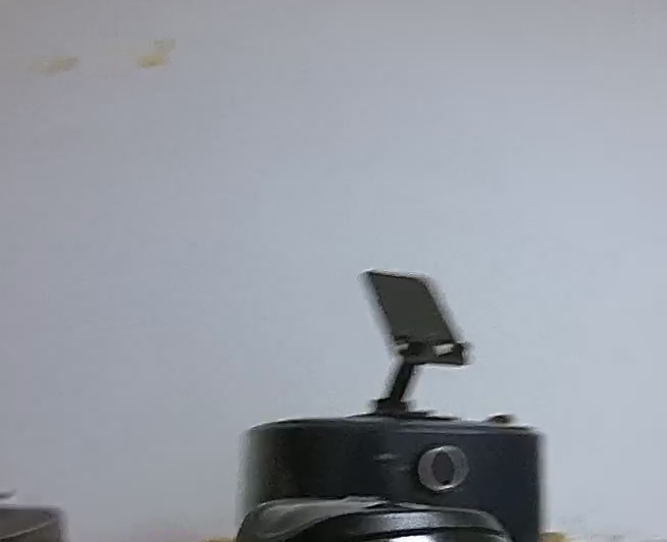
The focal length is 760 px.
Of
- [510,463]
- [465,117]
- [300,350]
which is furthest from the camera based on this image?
[465,117]

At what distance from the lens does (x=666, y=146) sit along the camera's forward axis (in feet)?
4.036

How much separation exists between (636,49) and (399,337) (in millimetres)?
953

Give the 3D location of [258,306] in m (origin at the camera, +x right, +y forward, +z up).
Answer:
(-0.099, 1.004, -0.045)

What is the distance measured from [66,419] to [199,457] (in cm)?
17.9

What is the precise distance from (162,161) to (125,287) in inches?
7.21

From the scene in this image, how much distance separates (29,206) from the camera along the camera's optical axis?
96.9 cm

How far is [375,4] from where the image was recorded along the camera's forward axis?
1.163 meters

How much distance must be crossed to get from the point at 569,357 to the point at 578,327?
0.050 metres

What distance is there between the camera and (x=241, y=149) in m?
1.054

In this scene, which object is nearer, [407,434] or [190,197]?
[407,434]

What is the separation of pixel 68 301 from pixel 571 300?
2.358 ft

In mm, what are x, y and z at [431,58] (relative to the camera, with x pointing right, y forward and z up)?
(146, 1159, 339)

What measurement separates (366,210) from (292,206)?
0.105 m

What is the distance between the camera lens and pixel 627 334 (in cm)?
112.2

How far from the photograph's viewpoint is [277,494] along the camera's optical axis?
0.568 metres

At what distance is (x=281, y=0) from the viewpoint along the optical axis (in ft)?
3.700

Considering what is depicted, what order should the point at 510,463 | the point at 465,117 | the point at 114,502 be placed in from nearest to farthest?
1. the point at 510,463
2. the point at 114,502
3. the point at 465,117

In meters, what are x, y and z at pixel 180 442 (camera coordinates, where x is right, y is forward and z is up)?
(-0.197, 0.936, -0.212)

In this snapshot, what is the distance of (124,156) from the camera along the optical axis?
101.5cm

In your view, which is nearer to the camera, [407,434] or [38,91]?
[407,434]

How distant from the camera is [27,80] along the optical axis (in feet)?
3.320

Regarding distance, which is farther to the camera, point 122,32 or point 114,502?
point 122,32
